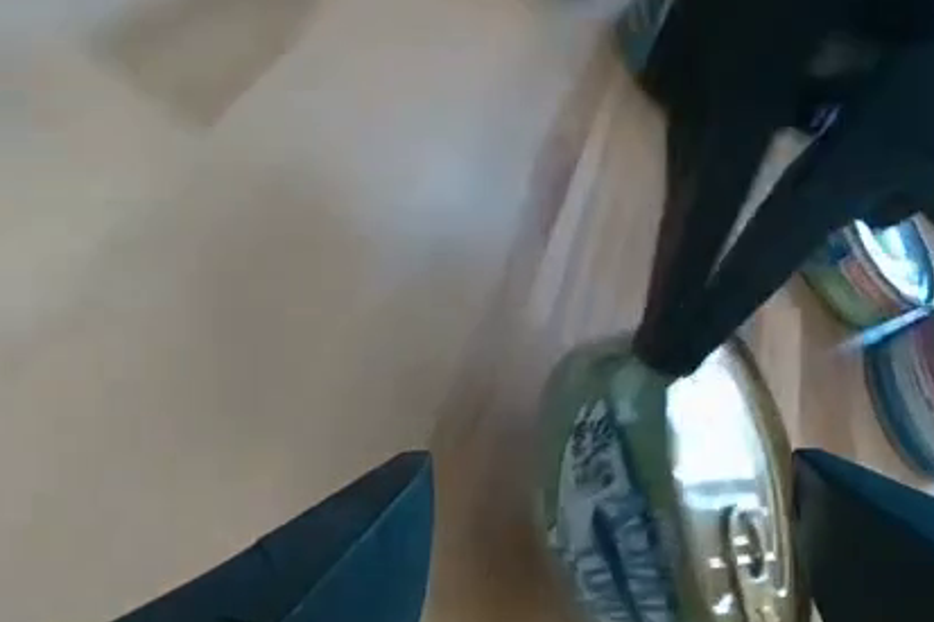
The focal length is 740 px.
would 1 cm of forward travel leave the gripper short of the gold-lidded round tin at pixel (666, 451)
a) No b) Yes
=> b) Yes
The gripper needs to line up with the gold-lidded round tin at pixel (666, 451); what side-to-side move does that take? Measure in cm. A rough figure will do.
=> Right: 1 cm
